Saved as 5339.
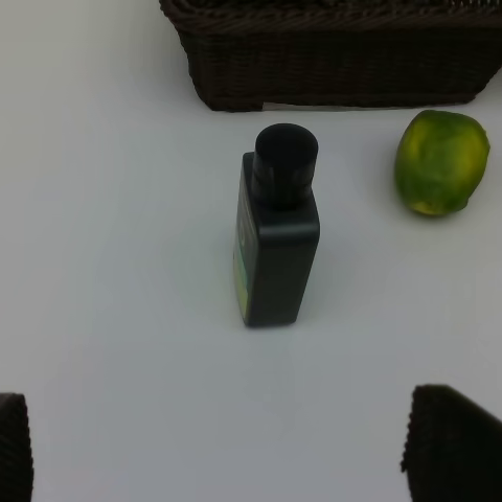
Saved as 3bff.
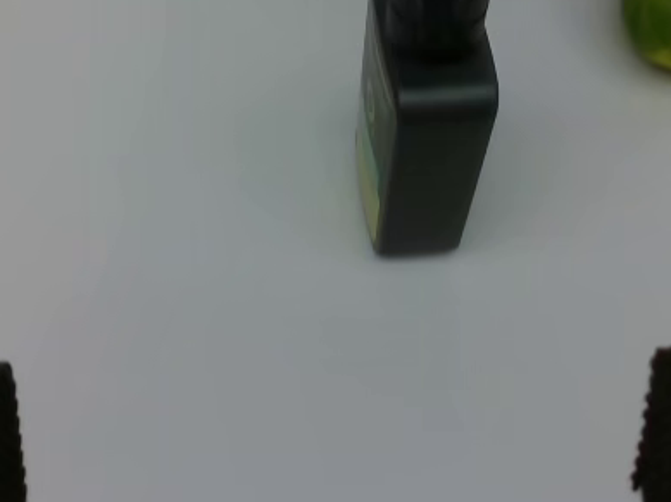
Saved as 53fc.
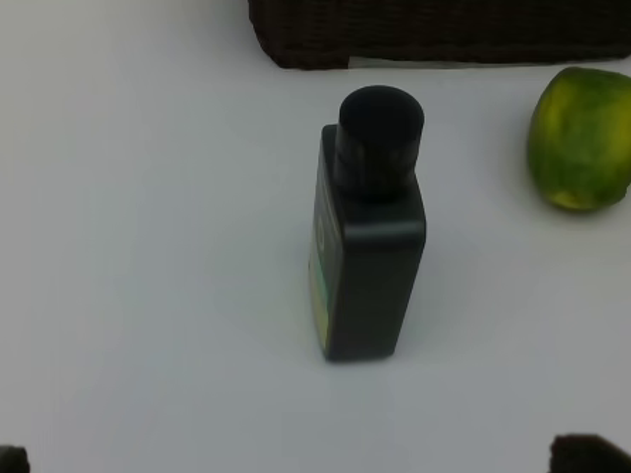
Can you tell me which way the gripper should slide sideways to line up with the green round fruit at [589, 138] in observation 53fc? right
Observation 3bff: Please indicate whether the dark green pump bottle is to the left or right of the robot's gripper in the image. right
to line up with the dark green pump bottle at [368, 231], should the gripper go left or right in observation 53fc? right
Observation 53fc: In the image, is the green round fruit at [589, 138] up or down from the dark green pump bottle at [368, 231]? up
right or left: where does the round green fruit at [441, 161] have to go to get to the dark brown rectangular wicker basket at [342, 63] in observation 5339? left
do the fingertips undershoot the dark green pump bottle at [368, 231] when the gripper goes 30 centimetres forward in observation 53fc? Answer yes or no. No
